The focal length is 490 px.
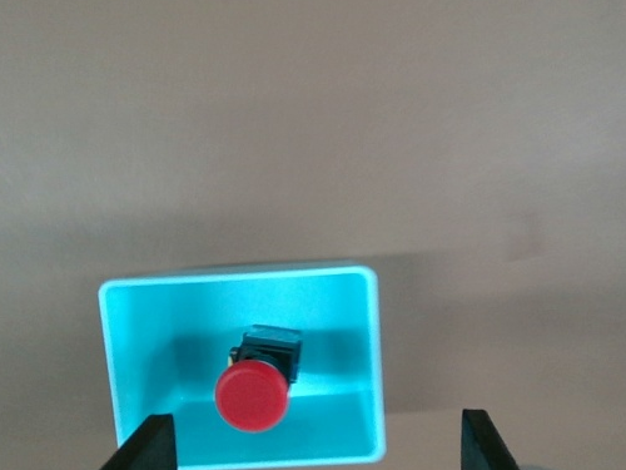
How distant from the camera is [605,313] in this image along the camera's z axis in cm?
30.8

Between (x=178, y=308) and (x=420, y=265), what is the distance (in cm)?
16.2

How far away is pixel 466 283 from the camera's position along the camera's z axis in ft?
1.030

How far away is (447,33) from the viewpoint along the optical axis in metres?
0.297

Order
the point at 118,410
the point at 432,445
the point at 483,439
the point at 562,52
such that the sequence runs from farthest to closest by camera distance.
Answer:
the point at 432,445
the point at 562,52
the point at 118,410
the point at 483,439

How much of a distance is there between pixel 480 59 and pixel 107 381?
0.326m

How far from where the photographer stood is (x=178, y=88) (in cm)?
31.5

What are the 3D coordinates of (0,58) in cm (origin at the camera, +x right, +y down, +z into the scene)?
(-19.6, -11.1, 32.1)

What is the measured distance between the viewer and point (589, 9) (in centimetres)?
28.9

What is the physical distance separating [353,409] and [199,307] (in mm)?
121

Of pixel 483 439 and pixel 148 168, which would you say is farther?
pixel 148 168

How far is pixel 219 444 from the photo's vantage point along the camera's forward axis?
0.940ft

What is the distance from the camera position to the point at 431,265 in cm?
31.5

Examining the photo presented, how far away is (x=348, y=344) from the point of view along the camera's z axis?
0.324m

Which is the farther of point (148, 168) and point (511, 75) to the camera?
point (148, 168)

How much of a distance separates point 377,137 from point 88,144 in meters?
0.186

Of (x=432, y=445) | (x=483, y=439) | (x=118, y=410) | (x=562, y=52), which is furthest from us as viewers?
(x=432, y=445)

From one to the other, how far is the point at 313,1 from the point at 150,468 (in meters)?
0.271

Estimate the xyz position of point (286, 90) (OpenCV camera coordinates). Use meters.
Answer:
(-0.016, -0.091, 0.310)

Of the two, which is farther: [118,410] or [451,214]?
[451,214]

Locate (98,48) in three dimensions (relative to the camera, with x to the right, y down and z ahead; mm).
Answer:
(-134, -117, 316)

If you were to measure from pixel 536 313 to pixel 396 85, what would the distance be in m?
0.176

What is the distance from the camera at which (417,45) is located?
11.80 inches
